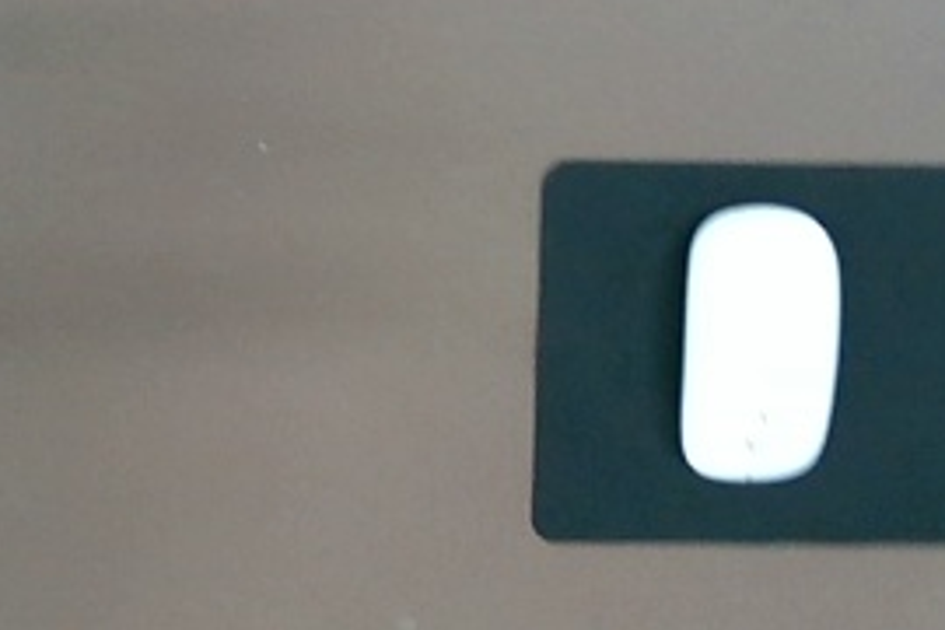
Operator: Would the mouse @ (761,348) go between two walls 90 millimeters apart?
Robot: yes
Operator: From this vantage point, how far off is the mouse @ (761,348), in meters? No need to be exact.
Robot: approximately 0.53 meters
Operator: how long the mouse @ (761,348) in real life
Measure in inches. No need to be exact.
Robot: approximately 4 inches
